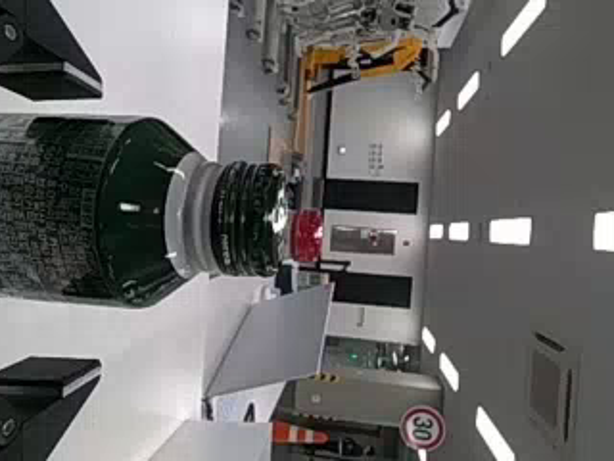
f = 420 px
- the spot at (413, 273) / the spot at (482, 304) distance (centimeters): 456.8
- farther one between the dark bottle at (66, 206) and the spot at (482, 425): spot at (482, 425)
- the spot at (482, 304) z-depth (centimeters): 583.9
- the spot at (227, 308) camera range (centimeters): 97.6
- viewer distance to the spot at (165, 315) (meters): 0.384
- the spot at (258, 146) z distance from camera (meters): 4.124
